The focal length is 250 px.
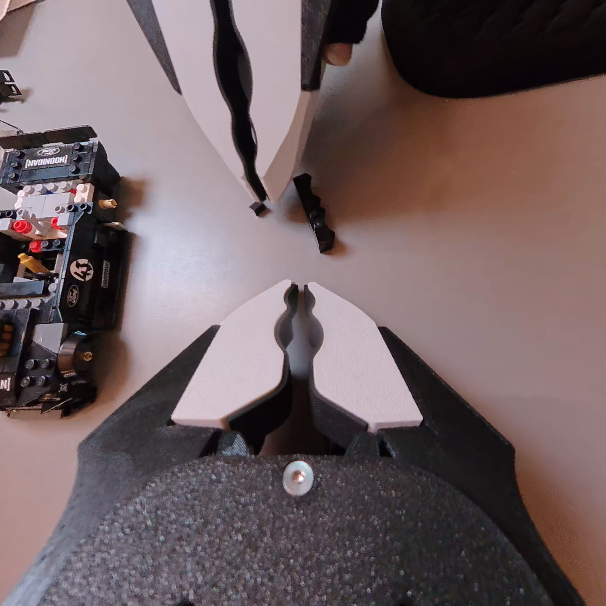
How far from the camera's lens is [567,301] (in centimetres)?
13.1

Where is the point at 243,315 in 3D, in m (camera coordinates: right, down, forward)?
(-0.023, 0.005, 0.100)

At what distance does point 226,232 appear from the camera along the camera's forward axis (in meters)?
0.16

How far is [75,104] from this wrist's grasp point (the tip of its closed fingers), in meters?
0.24

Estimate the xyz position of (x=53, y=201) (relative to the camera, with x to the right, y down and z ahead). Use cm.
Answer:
(-15.0, -6.1, 15.3)

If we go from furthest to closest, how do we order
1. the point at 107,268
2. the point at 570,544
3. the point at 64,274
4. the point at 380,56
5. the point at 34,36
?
the point at 34,36 > the point at 380,56 > the point at 107,268 > the point at 64,274 > the point at 570,544

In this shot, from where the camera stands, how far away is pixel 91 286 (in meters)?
0.15

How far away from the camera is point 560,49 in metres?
0.15

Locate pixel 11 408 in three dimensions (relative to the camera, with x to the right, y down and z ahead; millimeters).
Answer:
(-153, 55, 133)

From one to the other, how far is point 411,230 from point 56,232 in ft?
0.71

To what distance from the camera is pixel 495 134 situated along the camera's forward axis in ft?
0.51

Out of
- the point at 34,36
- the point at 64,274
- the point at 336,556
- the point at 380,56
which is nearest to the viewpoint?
the point at 336,556

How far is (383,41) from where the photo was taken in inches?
7.23

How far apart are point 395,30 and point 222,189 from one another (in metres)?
0.16

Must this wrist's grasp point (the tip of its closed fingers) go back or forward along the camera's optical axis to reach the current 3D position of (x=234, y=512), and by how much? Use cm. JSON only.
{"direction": "back", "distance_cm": 9.9}

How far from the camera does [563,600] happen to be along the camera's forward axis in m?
0.04

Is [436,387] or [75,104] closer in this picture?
[436,387]

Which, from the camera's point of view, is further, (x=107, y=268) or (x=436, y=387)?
(x=107, y=268)

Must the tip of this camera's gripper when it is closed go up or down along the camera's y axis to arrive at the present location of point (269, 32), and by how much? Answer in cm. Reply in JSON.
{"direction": "up", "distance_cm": 8.6}

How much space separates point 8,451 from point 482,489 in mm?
229

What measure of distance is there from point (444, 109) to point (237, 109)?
0.449ft

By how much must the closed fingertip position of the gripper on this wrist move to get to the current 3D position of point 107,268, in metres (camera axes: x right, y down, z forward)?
(-0.119, -0.012, 0.013)

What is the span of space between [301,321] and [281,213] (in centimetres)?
7.0

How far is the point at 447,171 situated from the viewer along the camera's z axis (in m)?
0.15

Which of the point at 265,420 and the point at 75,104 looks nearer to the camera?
the point at 265,420

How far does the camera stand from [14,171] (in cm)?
15.7

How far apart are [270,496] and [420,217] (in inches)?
6.08
